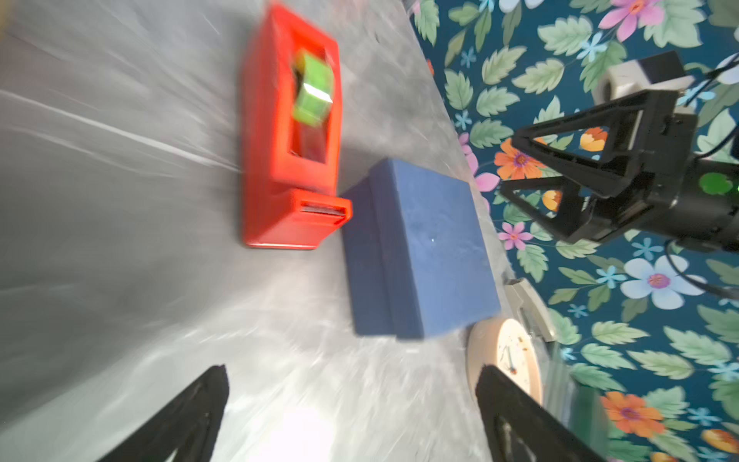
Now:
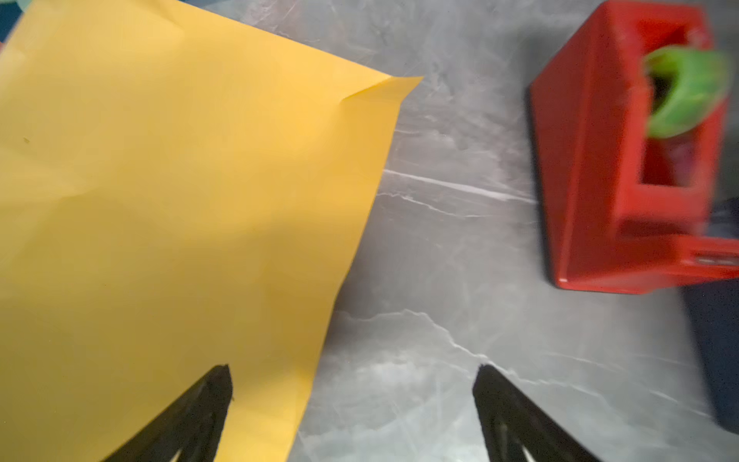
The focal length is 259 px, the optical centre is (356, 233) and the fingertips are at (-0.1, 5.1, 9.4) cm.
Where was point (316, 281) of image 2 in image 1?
out of view
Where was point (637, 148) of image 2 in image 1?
[286, 125]
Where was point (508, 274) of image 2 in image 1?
[201, 236]
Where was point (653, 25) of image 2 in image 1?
[301, 36]
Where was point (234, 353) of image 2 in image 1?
out of view
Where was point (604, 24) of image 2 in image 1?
[271, 21]
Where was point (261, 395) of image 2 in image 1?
out of view
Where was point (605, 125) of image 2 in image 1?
[268, 102]
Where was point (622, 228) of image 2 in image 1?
[275, 188]
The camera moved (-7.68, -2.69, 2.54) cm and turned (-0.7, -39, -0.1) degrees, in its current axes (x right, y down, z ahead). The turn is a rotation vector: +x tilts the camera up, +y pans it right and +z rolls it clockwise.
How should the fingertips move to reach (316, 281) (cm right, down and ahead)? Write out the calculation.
In image 1: out of view, so can't triangulate
Depth ≈ 17.3 cm
Right of the camera ≈ -2.7 cm
Down from the camera ≈ 3.0 cm
From the fingertips = (right, down, depth) − fingertips = (-2.7, 3.0, 17.3) − (-0.1, 5.1, 9.4) = (-2.6, -2.1, 7.9) cm
If I closed now, would that point be between the fingertips? no
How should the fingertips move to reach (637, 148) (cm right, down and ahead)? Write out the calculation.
In image 1: (286, 125)
Lens distortion: small
Without the rotation = (286, 125) rotated by (0.7, 39, 0.1) degrees = (471, 115)
Parallax in x = 471 − 637 = -166 px
Pixels from centre = 471 − 356 = 115 px
Depth = (focal length × move right − pixels from centre × move ahead) ÷ parallax = (259 × (-7.68) − 115 × 2.54) ÷ (-166) = (-1989.12 − 292.1) ÷ (-166) = -2281.22 ÷ (-166) = 13.7 cm
Right of the camera ≈ 15.0 cm
Down from the camera ≈ -4.2 cm
From the fingertips = (right, down, depth) − fingertips = (15.0, -4.2, 13.7) − (-0.1, 5.1, 9.4) = (15.1, -9.3, 4.3) cm
If I closed now, would that point be between the fingertips? no
